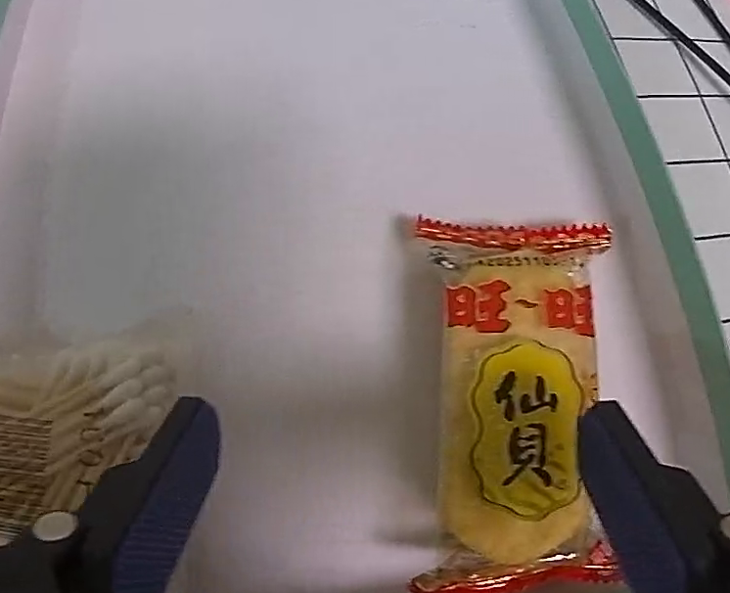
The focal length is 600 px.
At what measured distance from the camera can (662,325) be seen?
163 millimetres

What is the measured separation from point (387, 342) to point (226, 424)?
0.172 feet

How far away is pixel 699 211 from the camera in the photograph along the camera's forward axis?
0.18 metres

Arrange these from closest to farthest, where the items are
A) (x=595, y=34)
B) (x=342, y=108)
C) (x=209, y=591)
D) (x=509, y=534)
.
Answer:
(x=509, y=534)
(x=209, y=591)
(x=595, y=34)
(x=342, y=108)

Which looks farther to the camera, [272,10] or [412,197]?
[272,10]

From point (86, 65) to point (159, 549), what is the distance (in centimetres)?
20.7

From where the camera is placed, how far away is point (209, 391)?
0.17m

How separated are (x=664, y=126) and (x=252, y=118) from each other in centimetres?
14.9

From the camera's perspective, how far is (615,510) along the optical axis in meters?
0.09

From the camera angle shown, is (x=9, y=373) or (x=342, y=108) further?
(x=342, y=108)

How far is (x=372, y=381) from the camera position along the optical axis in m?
0.17

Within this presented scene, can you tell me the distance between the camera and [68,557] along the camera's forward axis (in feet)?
0.23

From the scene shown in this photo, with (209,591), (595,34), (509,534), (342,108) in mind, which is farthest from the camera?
(342,108)

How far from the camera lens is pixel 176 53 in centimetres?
21.4

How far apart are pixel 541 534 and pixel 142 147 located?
177 millimetres

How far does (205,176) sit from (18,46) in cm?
12.9

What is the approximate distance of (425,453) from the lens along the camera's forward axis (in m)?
0.16

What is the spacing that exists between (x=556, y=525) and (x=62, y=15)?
0.907 ft

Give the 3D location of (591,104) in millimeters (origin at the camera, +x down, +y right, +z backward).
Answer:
(-64, 77, -186)

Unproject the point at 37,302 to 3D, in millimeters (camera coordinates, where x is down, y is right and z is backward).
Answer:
(4, -111, -184)

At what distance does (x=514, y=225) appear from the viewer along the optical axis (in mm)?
183

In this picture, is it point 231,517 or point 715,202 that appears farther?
point 715,202

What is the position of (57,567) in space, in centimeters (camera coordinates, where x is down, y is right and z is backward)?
(3.7, -4.1, -6.8)
